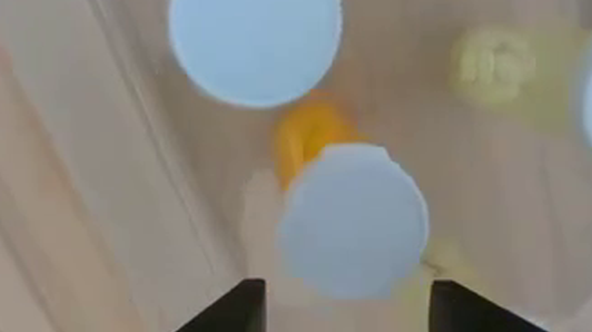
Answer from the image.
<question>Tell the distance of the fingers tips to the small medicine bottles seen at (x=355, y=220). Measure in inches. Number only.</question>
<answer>0.6</answer>
